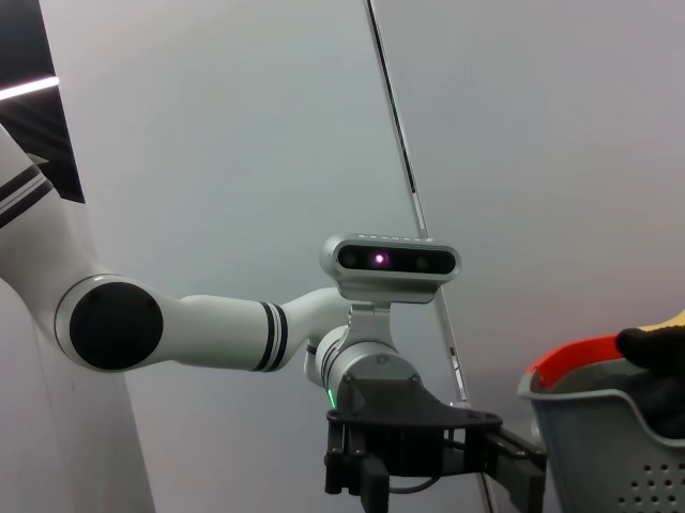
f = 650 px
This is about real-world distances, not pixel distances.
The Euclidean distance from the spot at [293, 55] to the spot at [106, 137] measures 24.2 centimetres.
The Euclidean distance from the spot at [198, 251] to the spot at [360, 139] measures 22.4 centimetres.
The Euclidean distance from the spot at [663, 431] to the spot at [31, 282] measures 43.0 centimetres.
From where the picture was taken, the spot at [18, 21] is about 395.9 centimetres away.
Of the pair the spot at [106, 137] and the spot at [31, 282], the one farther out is the spot at [106, 137].
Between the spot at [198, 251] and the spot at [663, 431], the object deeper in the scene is the spot at [198, 251].
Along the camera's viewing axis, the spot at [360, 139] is 72.2 centimetres out.
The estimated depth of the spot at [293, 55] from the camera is 73.5 centimetres.
